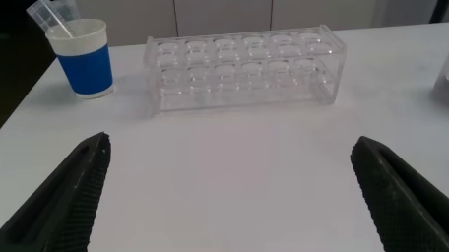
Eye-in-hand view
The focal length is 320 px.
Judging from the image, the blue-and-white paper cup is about 10.8 cm long.
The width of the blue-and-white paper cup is 6.6 cm.
